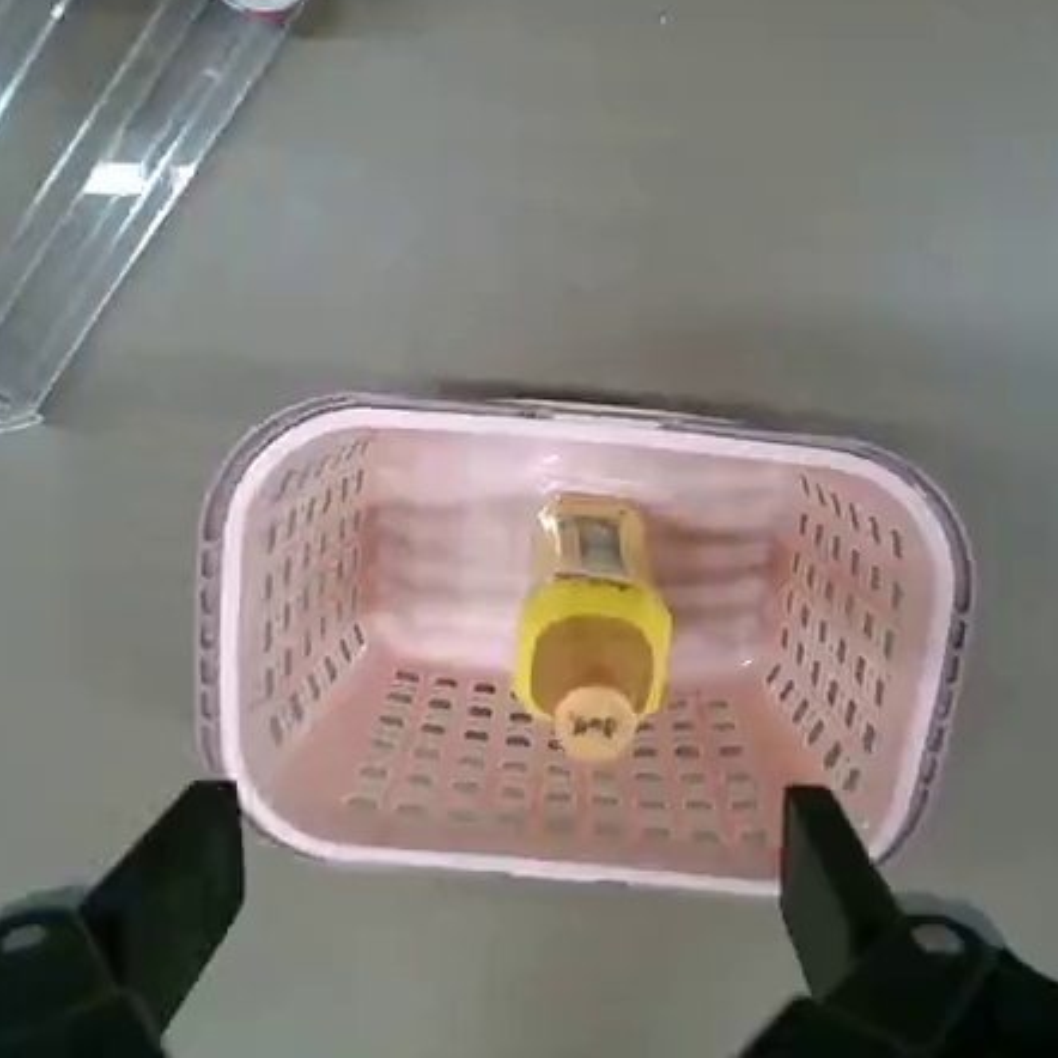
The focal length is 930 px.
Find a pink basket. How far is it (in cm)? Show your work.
Location: (276, 628)
Edge pixels: (201, 610), (959, 673)
Apparent size = sqrt((959 - 201)**2 + (673 - 610)**2) = 761 px
True size ~ 30.1 cm
Depth = focal length * true size / apparent size = 930 * 30.1 / 761 = 36.8 cm
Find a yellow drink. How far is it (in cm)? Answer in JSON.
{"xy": [582, 628], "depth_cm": 35.1}
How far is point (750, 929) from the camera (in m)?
0.593
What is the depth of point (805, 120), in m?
0.484
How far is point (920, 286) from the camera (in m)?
0.503
